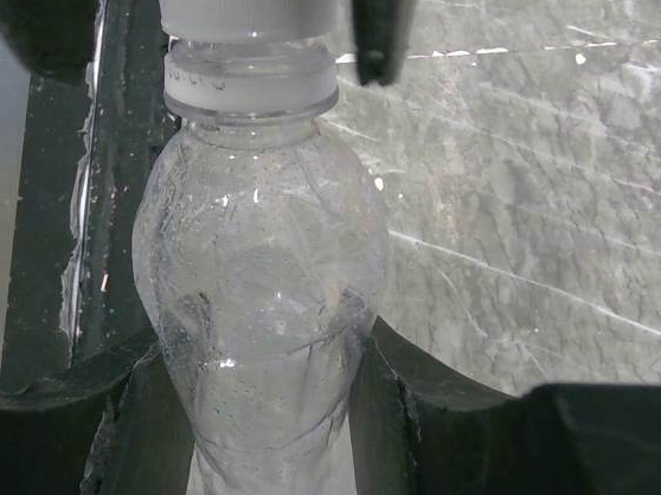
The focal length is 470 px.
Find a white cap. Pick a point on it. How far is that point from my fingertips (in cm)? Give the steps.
Where the fingertips would meet: pixel (273, 305), depth ≈ 14.9 cm
White cap: pixel (212, 4), depth ≈ 6.8 cm
Ahead = object depth - fingertip depth = 6.8 - 14.9 = -8.1 cm
Right of the fingertips ≈ -0.6 cm
Down from the fingertips ≈ -5.4 cm
Total distance = √(ahead² + right² + down²) = √((-8.1)² + (-0.6)² + (-5.4)²) = 9.8 cm
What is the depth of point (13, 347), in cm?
31.2
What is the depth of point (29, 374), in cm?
30.7
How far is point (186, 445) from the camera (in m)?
0.12
